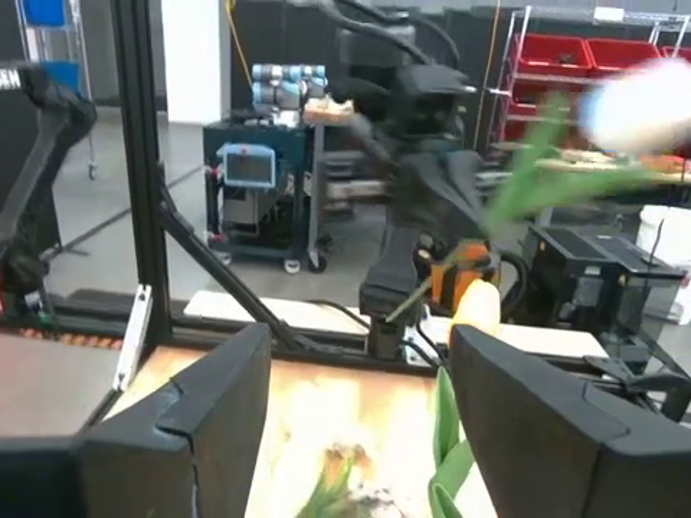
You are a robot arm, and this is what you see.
I need to know: is point <193, 38> over 2 m from the camera? (yes/no)
Yes
Compute the norm of the vector from point <64, 232> to point <586, 466>. Use metres. Leave out the unit.
3.7
Guess how far point <235, 253> is from the lens. Use metres. Leave out the unit.
3.0
Estimate how far from the lens point <503, 53> is. Use metres. Leave out the unit.
3.8
Compute the depth of point <64, 232> in camera coordinates. Use metres. Leave out the unit.
3.2
In three-dimensional space, how far apart are point <216, 328> and point <235, 253> in metres? Leave out the unit.
2.3
distance from camera to point <216, 328> in metres? Leave out the unit.
0.8
